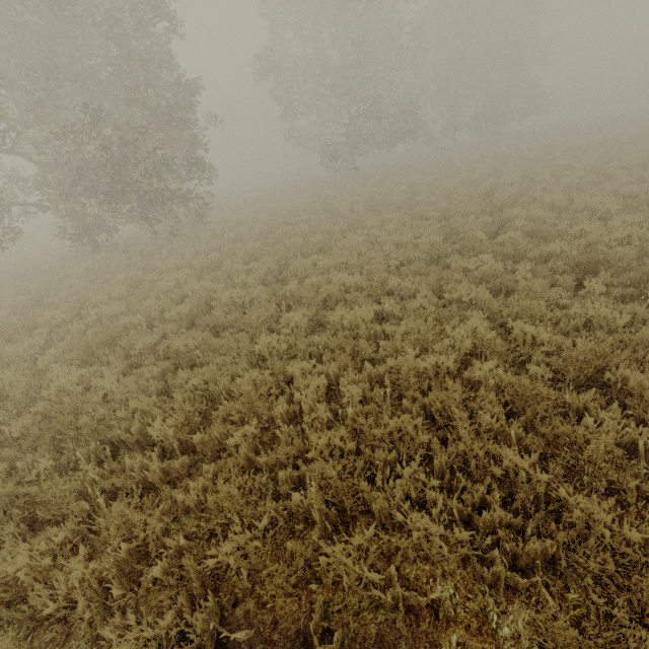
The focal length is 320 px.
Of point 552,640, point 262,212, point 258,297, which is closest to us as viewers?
point 552,640

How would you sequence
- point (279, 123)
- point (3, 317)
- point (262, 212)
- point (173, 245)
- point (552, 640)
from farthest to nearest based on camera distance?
point (279, 123) → point (262, 212) → point (173, 245) → point (3, 317) → point (552, 640)

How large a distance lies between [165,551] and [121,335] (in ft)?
19.2

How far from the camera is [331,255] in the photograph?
10461 mm

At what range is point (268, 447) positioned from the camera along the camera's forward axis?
14.6 ft

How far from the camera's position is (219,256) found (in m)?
12.9

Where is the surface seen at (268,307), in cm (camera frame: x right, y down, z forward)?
(-134, -40, 772)

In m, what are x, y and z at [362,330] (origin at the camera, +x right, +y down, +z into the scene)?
(0.71, 0.10, 6.04)

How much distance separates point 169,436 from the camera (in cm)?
442

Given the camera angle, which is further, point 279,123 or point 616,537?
point 279,123

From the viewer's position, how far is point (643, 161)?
1384 centimetres

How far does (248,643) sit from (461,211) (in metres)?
12.7

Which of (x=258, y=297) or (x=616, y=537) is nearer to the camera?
(x=616, y=537)

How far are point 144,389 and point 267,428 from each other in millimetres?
2425

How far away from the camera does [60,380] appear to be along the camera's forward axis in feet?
19.0

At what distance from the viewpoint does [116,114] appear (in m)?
13.3

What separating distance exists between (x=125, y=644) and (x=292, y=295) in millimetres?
6767

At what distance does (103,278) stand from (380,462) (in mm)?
13572

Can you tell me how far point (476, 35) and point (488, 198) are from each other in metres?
32.7

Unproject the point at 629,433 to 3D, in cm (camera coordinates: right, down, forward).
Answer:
(322, 115, 343)

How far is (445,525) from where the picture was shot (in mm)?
3197

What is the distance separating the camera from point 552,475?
3152 millimetres
